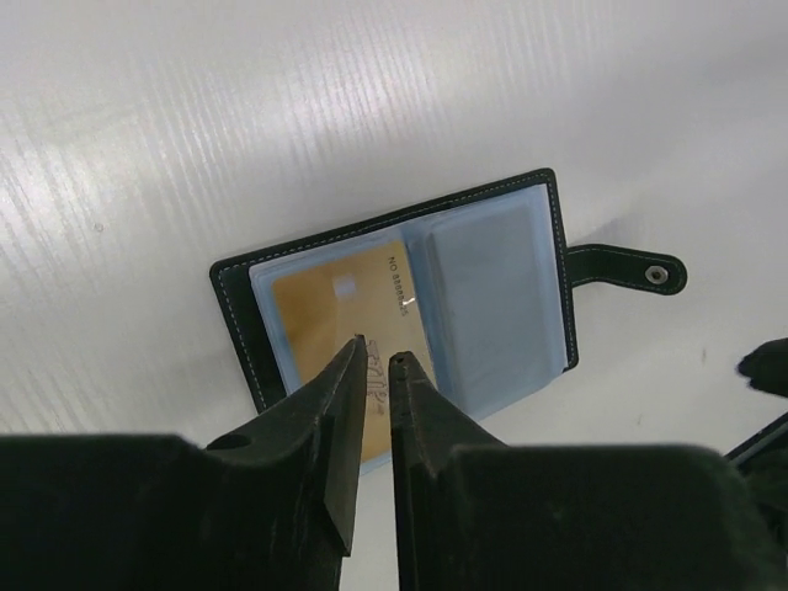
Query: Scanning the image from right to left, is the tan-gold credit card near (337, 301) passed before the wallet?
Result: No.
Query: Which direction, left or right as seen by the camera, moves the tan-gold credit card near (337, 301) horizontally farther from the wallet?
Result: Left.
